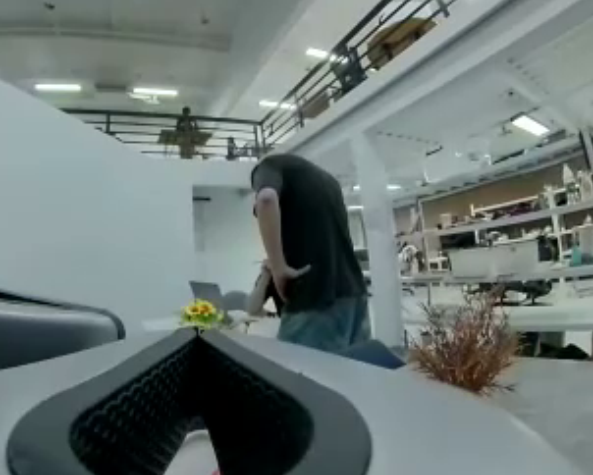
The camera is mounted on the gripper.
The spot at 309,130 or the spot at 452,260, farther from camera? the spot at 309,130
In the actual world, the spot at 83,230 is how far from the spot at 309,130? approx. 3.15 m
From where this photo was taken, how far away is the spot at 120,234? approx. 2.75 m
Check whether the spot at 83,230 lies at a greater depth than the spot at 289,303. yes
